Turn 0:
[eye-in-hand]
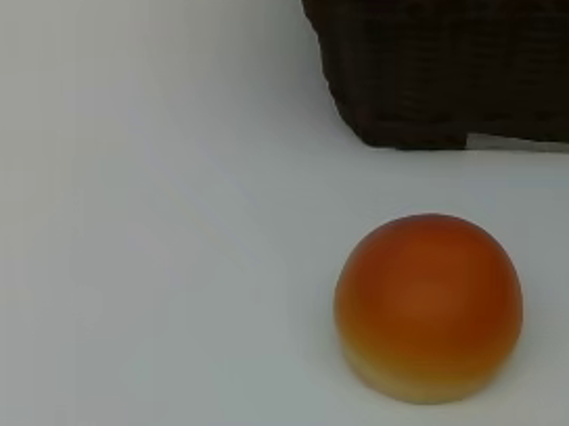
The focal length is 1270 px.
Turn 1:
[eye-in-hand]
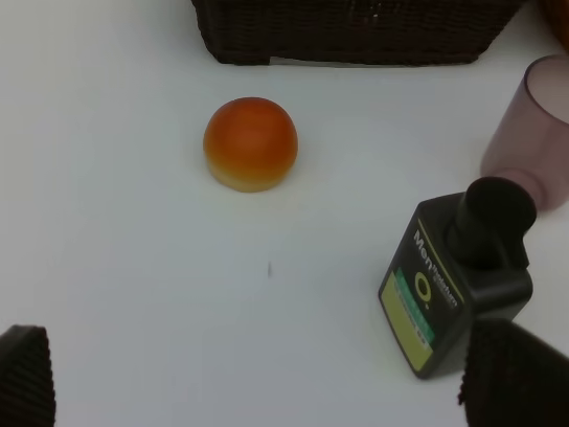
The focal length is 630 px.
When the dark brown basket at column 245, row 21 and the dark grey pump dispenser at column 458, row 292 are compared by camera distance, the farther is the dark brown basket.
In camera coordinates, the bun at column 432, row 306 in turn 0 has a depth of 420 millimeters.
